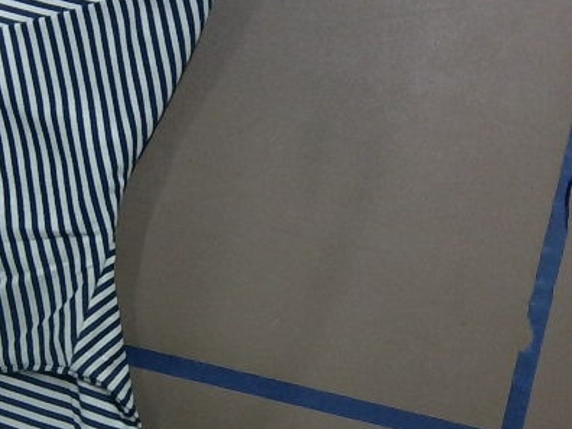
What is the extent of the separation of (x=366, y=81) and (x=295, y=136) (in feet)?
0.142

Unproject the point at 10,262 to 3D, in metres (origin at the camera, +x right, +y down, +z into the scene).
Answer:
(-0.128, 0.022, 0.301)

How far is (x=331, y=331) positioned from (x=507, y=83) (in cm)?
14.6

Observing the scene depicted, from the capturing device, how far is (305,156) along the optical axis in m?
0.326

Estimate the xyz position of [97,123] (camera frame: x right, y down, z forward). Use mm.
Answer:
(-89, -43, 311)

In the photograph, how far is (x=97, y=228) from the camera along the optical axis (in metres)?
0.305

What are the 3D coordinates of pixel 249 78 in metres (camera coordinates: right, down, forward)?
(-0.018, -0.066, 0.328)

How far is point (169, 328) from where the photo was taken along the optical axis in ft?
1.030

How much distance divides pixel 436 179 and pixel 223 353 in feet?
0.433

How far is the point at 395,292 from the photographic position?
0.323 meters

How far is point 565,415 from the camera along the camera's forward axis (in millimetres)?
325

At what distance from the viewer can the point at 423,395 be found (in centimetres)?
32.0

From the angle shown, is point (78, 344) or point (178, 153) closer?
point (78, 344)

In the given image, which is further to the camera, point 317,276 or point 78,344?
point 317,276

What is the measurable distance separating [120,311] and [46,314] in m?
0.034

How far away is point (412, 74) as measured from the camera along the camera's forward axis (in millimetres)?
334

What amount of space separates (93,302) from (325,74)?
0.155 m

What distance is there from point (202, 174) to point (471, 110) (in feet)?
0.435

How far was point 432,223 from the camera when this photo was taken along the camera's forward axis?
328 millimetres

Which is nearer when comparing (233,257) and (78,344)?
(78,344)

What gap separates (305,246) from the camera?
322mm
